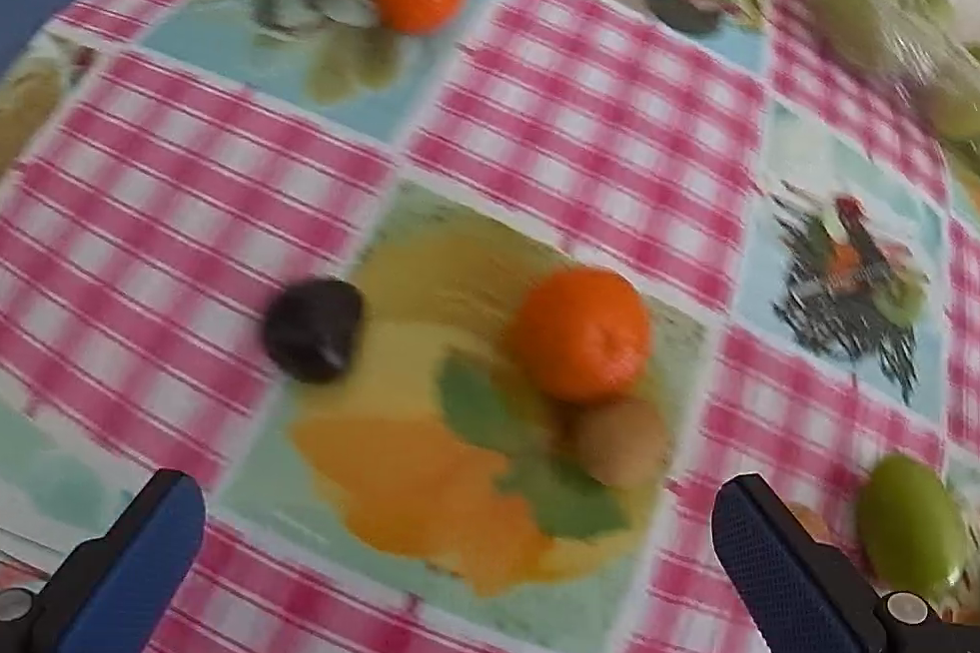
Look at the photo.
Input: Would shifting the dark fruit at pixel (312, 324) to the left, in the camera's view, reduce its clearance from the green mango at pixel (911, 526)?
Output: No.
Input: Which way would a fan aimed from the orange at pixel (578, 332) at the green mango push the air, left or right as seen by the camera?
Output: Right.
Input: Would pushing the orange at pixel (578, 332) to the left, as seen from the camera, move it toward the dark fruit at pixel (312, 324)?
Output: Yes.
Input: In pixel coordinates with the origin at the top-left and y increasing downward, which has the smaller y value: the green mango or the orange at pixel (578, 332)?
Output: The orange.
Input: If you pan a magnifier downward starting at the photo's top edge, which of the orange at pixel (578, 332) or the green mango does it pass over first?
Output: The orange.
